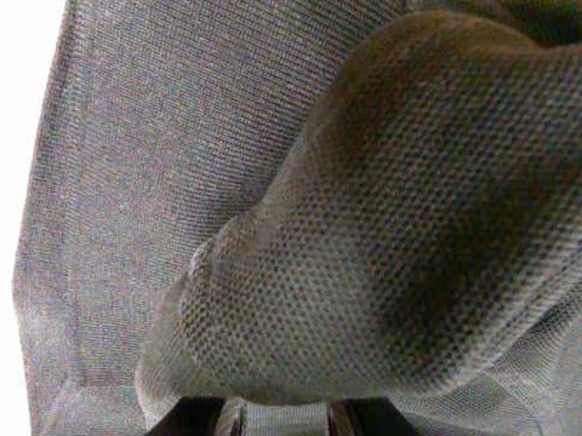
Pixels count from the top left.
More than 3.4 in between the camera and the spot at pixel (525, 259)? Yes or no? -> no
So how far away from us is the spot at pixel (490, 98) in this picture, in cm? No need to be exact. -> 6
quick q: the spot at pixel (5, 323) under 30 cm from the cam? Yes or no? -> yes
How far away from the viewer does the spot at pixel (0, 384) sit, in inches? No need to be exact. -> 6
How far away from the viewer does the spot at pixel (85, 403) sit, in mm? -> 134
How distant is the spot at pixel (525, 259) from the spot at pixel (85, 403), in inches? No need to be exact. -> 6
